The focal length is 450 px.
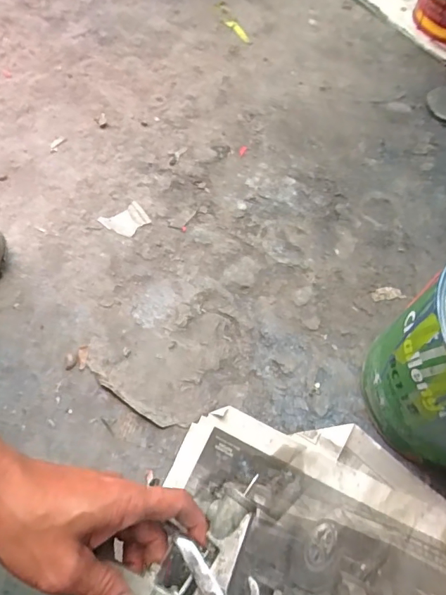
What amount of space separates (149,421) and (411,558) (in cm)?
28.7

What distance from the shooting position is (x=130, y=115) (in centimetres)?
68.3

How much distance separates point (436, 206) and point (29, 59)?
0.686 m

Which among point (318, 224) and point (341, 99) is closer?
point (318, 224)

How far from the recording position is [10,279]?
0.554 metres

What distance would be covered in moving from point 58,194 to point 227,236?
240mm

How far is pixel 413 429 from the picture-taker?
419mm

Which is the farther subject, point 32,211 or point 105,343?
point 32,211

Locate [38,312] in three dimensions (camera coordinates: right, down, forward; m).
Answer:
(-0.218, 0.017, 0.536)

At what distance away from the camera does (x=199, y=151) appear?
65.2 cm

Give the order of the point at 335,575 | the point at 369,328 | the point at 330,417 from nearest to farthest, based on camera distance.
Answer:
the point at 335,575 → the point at 330,417 → the point at 369,328

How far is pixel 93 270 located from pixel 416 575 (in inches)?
18.61

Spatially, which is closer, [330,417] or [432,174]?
[330,417]

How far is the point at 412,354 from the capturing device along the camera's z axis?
37.2cm

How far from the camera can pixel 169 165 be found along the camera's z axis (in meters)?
0.641

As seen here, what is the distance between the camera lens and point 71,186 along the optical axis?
0.620m

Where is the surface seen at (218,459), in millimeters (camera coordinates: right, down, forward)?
(-4, 166, 462)

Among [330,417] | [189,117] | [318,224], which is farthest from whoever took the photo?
[189,117]

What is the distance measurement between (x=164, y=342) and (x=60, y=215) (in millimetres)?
232

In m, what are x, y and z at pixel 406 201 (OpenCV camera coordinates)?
(0.268, -0.139, 0.636)

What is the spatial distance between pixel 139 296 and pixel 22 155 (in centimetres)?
29.0

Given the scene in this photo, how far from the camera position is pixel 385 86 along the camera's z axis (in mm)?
724

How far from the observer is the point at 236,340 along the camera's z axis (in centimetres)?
53.4
